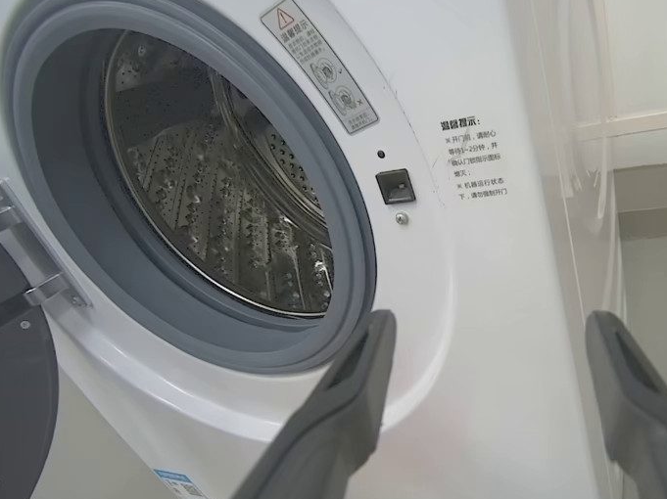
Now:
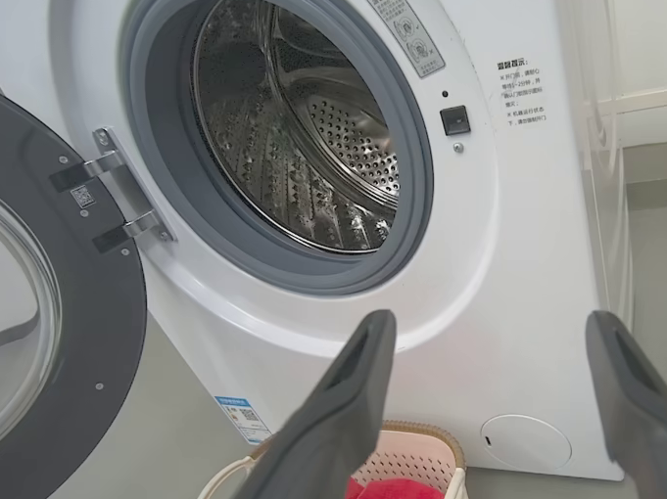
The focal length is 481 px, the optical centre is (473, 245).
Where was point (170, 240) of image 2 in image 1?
[85, 305]
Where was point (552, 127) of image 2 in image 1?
[515, 201]
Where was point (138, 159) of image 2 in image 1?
[38, 217]
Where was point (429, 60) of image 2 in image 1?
[358, 112]
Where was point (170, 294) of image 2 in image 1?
[89, 365]
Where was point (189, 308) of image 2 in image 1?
[112, 381]
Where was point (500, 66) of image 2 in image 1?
[444, 125]
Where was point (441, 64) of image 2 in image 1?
[373, 117]
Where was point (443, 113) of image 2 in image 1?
[379, 177]
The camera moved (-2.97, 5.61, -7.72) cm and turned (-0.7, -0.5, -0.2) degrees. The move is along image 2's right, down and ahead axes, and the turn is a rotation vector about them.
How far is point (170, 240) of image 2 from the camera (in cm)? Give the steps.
In image 1: (85, 305)
Lens distortion: too large to triangulate
Depth ≈ 53.0 cm
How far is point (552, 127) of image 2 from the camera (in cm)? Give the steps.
In image 1: (515, 201)
Lens distortion: small
Without the rotation = (515, 201) rotated by (0.7, 0.5, 0.2) degrees = (519, 195)
Shift in y = 195 − 127 = 68 px
Pixels from centre = 195 − 245 = -50 px
Depth = (focal length × move down − pixels from centre × move ahead) / shift = (481 × 5.61 − (-50) × (-7.72)) / 68 = (2698.41 − 386) / 68 = 2312.41 / 68 = 34.0 cm
